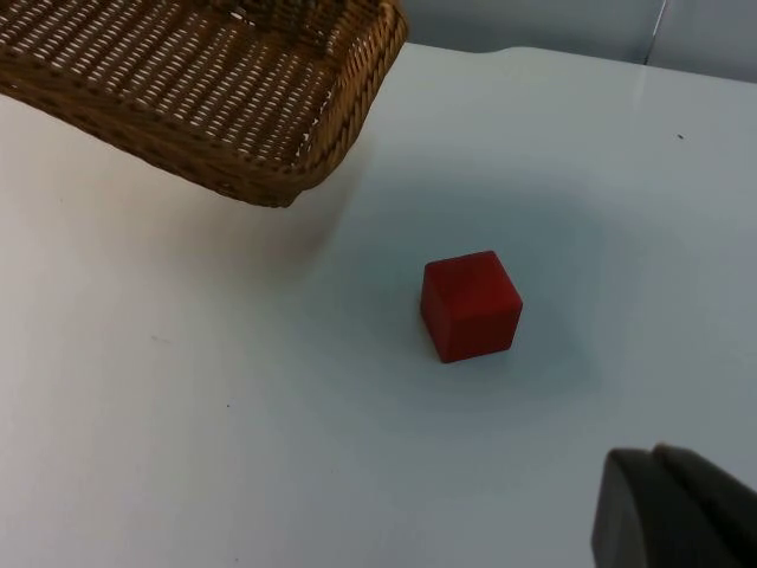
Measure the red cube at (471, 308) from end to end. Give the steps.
True size ≈ 6.7 cm
Opposite edges: (460, 257), (482, 354)
Size in pixels = sqrt((482 - 460)^2 + (354 - 257)^2) = 99 px
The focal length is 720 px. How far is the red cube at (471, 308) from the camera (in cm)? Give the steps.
Depth = focal length * true size / size in pixels = 720 * 6.7 / 99 = 48.7 cm
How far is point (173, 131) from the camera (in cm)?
39.7
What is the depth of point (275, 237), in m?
0.559
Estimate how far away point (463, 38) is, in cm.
79.8
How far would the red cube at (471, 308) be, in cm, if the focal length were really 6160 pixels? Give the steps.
Depth = focal length * true size / size in pixels = 6160 * 6.7 / 99 = 416.9 cm
